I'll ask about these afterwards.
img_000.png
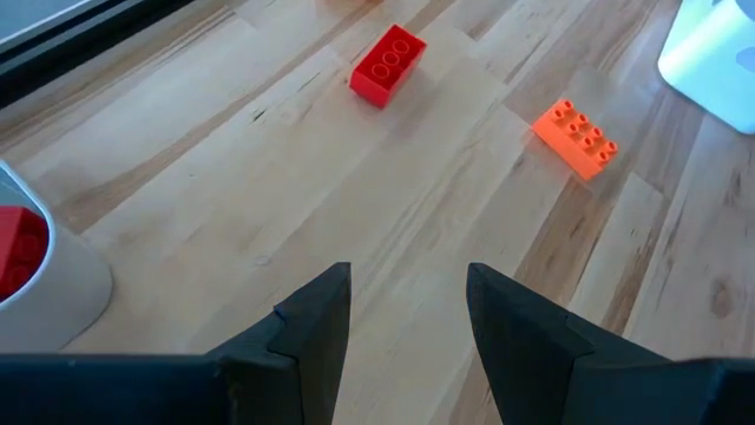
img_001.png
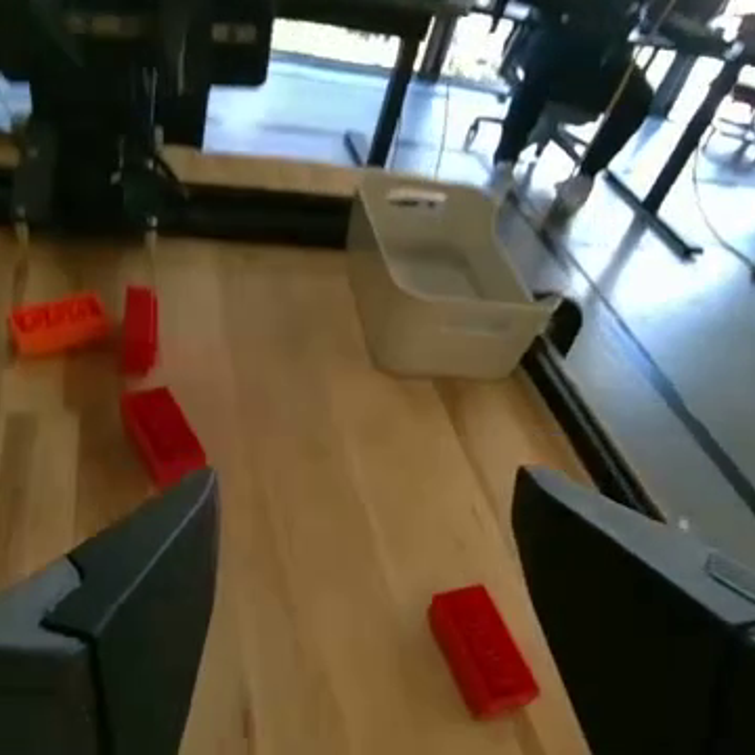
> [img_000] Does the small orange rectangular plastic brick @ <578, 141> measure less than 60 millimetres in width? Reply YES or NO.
YES
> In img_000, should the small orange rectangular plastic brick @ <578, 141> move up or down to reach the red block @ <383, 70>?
Up
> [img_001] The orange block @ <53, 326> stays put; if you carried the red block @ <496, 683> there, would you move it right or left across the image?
Left
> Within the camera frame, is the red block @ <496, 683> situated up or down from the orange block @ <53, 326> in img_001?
Down
